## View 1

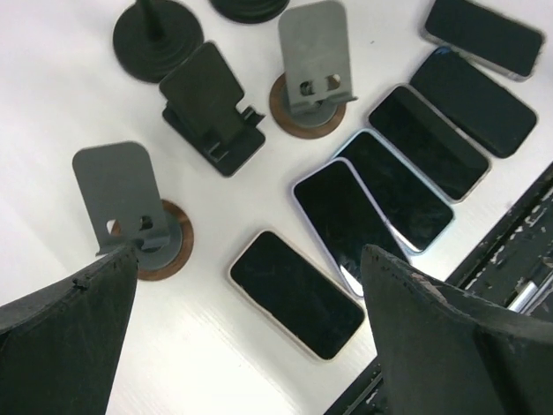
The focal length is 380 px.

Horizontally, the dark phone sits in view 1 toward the right.
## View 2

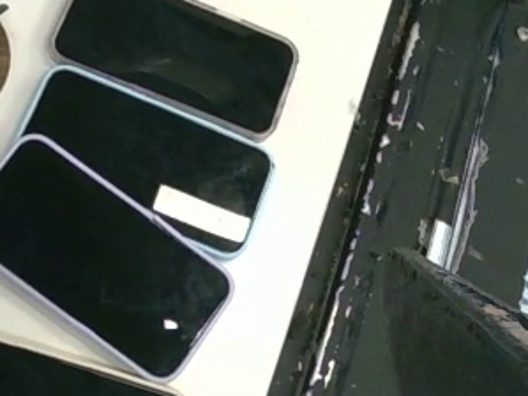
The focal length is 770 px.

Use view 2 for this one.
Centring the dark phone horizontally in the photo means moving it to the right.
